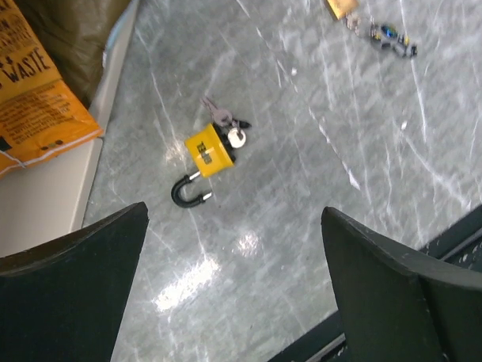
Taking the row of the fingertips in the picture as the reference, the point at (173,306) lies below it.
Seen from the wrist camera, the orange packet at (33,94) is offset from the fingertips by 16.9 centimeters left.
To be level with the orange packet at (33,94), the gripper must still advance 12.6 centimeters.
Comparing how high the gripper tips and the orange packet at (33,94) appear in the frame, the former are lower.
